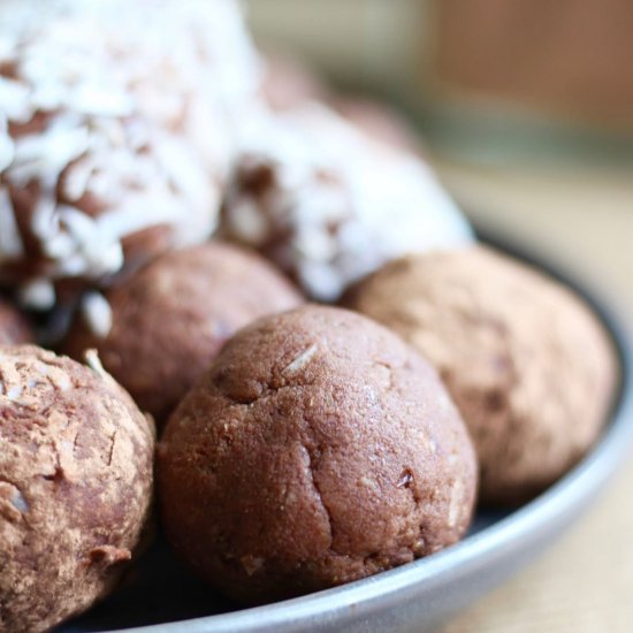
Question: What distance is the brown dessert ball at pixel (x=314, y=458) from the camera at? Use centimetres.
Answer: 14.9 centimetres

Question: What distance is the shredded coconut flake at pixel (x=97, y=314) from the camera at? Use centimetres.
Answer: 17.3 centimetres

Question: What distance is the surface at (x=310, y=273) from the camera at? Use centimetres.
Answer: 19.6 centimetres

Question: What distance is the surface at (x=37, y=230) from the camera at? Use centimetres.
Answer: 16.9 centimetres

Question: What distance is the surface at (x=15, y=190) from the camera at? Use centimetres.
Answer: 16.8 centimetres

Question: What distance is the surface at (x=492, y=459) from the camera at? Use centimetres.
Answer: 17.7 centimetres

